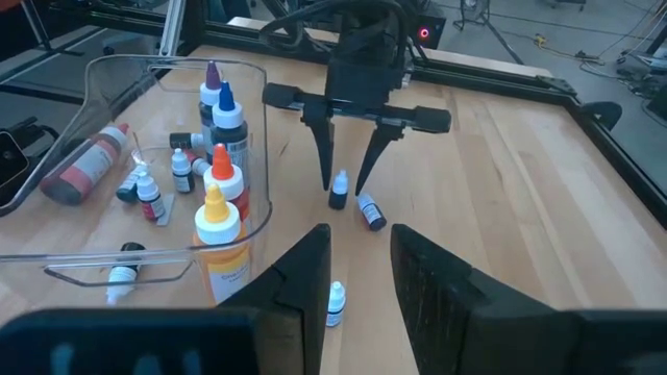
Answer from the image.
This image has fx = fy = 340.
point 167,81 distance to camera (metres) ... 0.524
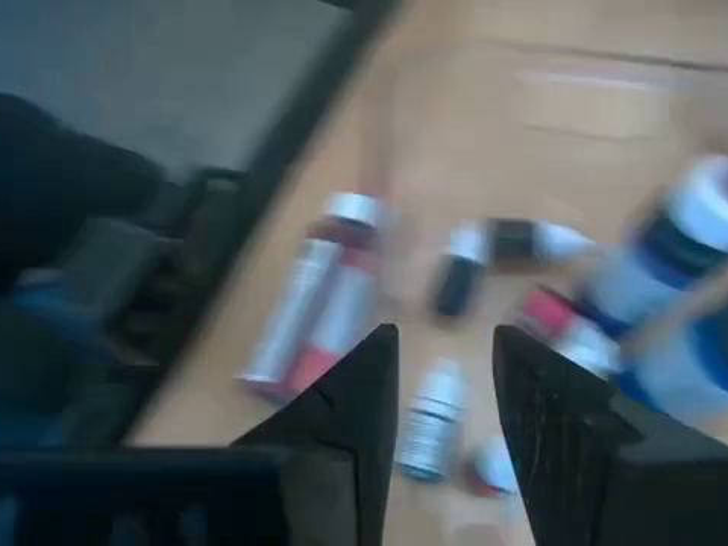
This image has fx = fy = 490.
point 451,208 distance to camera (metres) ... 0.251
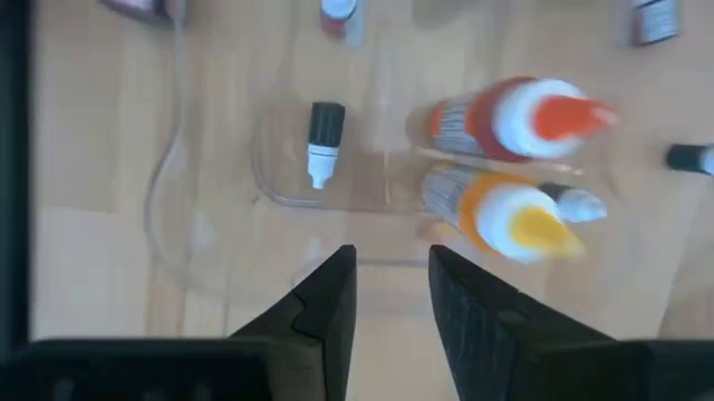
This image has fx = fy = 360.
point 166,280 distance to camera (metres) ... 0.233
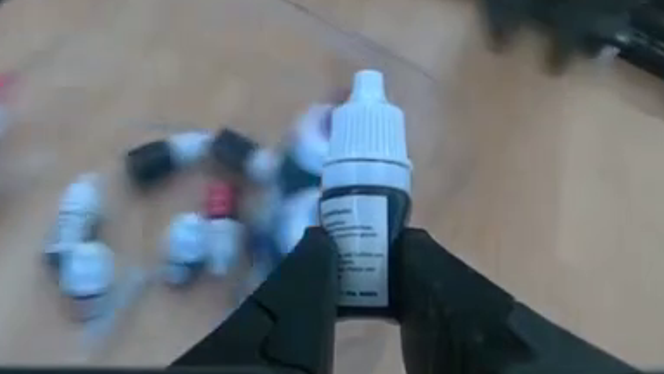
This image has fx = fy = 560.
point 494,366 distance to camera (metres) ... 0.063
